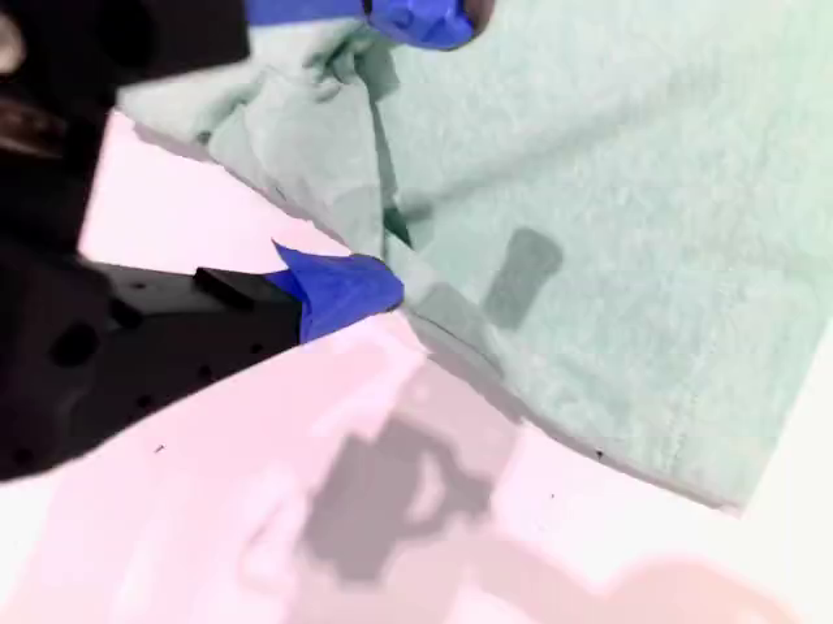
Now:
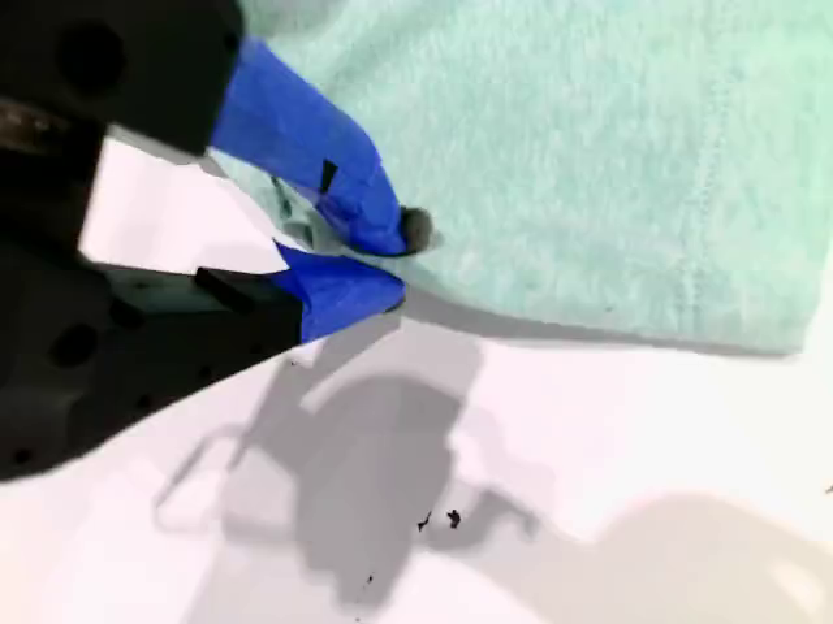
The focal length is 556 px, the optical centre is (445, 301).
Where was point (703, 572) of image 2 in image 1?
out of view
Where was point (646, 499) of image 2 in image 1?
out of view
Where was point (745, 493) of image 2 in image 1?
out of view
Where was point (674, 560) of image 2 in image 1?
out of view
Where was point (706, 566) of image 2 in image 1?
out of view
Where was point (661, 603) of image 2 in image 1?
out of view
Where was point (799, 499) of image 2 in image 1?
out of view
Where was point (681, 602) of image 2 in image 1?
out of view
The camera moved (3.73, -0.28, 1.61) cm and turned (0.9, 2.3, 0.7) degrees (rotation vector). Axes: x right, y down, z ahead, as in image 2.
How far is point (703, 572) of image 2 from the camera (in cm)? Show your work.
Match in image 1: out of view, so can't triangulate
Estimated depth ≈ 8.8 cm
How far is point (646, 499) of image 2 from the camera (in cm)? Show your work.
Match in image 1: out of view, so can't triangulate
Estimated depth ≈ 9.4 cm
